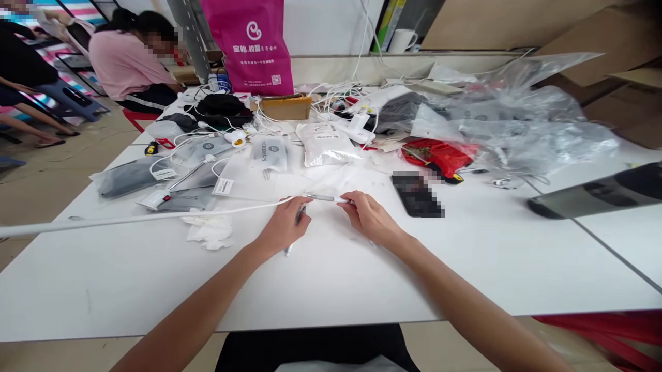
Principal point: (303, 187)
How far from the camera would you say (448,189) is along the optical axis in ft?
1.406

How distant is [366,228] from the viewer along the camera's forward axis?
0.950ft

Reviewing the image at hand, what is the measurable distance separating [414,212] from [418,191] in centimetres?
7.8

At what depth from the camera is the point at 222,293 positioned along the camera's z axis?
0.876 ft

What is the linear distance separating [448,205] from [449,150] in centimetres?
20.7

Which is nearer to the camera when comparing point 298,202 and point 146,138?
point 298,202

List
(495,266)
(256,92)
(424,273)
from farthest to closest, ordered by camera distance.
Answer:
(256,92) → (495,266) → (424,273)

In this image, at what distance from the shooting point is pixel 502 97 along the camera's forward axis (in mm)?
491

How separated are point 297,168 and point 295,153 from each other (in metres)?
0.073

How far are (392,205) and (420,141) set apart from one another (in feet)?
0.996

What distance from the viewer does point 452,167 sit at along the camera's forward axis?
0.412 m

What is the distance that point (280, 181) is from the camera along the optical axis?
0.447m

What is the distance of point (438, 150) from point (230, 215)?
1.958ft

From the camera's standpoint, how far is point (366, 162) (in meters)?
0.503

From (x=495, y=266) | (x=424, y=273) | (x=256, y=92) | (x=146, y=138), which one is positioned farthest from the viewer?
(x=256, y=92)

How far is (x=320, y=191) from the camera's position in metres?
0.424

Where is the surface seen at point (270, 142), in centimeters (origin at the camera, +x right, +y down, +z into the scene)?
(-10.0, -18.2, 49.0)

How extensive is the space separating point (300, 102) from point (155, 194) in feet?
1.856

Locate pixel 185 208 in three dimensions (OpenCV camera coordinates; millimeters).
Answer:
(-269, 61, 370)

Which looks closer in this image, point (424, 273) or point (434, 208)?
point (424, 273)

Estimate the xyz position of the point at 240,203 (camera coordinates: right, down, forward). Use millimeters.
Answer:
(-157, 50, 405)

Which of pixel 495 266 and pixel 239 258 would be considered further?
pixel 495 266

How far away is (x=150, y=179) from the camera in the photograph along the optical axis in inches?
16.98
